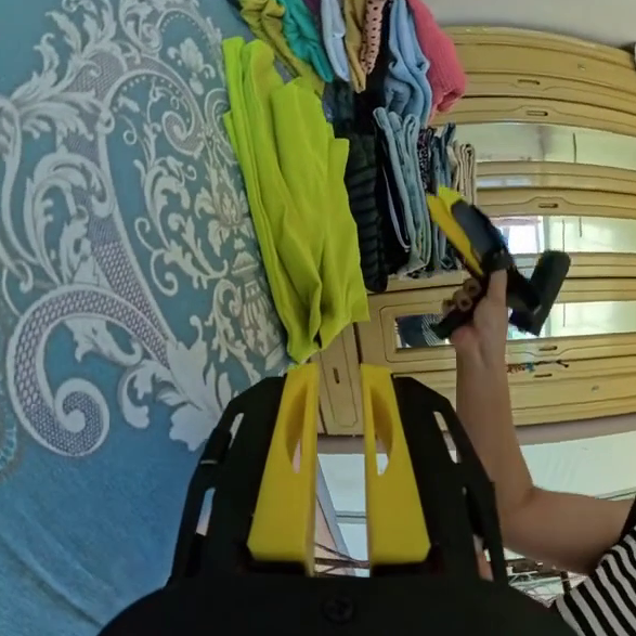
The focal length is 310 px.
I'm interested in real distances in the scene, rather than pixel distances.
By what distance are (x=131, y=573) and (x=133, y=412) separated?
0.269 ft

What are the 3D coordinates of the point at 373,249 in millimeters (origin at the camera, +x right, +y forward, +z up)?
(109, 609, 140)

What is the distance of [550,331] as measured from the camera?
3.590ft

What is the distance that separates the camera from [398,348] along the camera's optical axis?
133.0 centimetres

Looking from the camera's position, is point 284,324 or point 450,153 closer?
point 284,324

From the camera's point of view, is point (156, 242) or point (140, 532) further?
point (156, 242)

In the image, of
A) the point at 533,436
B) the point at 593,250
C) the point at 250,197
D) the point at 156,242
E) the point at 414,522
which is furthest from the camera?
the point at 533,436

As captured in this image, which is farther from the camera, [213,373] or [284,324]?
[284,324]

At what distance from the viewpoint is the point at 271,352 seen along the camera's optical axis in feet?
0.911

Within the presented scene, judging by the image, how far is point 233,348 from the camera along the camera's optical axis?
224 mm

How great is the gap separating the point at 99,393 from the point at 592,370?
5.454ft

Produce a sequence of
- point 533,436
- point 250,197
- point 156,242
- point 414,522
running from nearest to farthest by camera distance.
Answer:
point 414,522
point 156,242
point 250,197
point 533,436

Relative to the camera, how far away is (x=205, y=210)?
0.215 meters

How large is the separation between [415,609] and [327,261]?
31.9cm

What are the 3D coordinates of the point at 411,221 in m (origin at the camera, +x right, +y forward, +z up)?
(0.194, 0.626, 0.212)

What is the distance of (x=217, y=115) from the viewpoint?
0.783 feet

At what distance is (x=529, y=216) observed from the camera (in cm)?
100.0

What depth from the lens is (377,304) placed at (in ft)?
4.271

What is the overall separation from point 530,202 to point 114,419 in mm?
1347

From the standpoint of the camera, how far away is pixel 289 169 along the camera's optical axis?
302mm

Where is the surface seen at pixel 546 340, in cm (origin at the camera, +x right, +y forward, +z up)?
(98.9, 109.6, -5.7)

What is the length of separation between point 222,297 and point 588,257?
1402 millimetres
